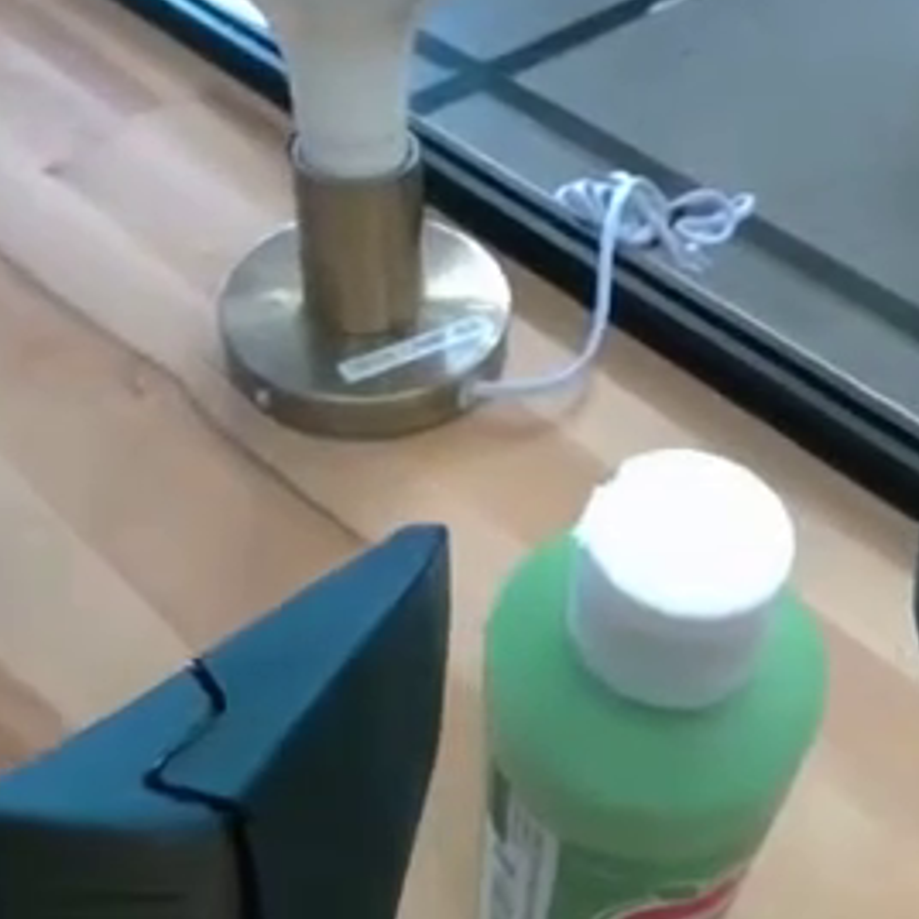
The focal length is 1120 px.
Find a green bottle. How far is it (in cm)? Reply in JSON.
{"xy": [653, 632], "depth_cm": 13.7}
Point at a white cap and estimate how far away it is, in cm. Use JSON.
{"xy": [684, 533], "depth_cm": 14.0}
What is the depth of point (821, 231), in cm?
191.2
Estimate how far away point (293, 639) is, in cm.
7.8
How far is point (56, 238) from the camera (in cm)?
41.1
